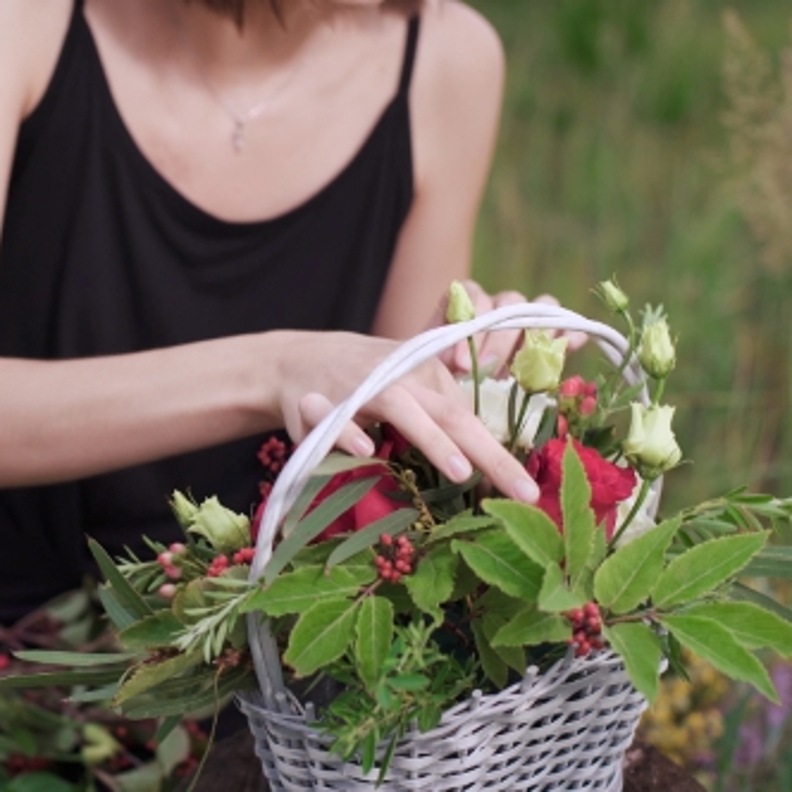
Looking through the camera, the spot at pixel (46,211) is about 1.86 m away.
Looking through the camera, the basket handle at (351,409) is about 1.19 m away.
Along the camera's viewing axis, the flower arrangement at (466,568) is 1.22 m out.
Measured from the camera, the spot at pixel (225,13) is 1.81 m away.
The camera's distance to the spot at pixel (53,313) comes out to 1.87 m.
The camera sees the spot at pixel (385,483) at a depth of 1.26 m.
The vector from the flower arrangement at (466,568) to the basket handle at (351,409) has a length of 0.12 m.
